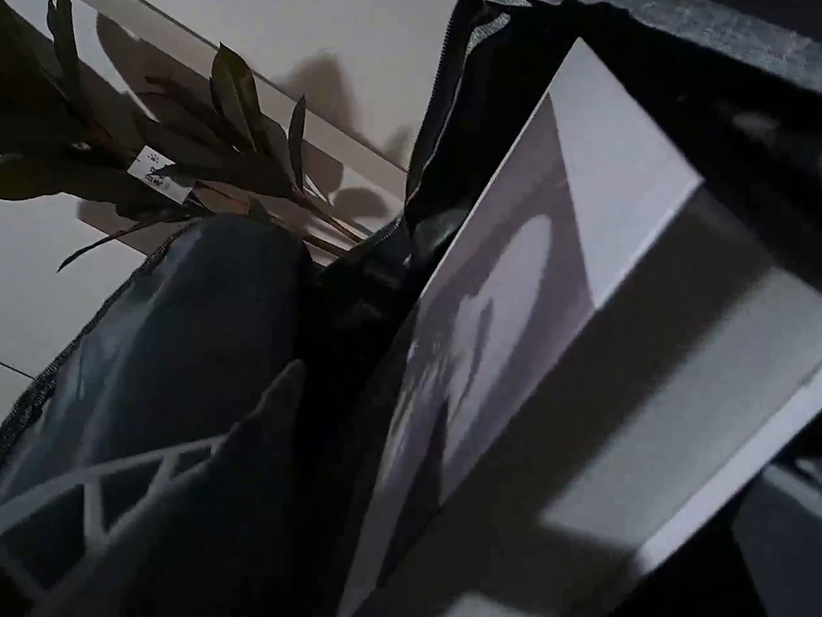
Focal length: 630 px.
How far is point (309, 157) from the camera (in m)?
1.48
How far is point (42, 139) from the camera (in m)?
1.12
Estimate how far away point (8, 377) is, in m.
1.83
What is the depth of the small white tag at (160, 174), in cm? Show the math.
Real size ≈ 12.7 cm
Endpoints: (136, 158), (189, 193)
Size in the image = √((189 − 136)² + (193 − 158)²) = 64 px
Distance = focal length × real size / size in the image = 630 × 12.7 / 64 = 125.0 cm
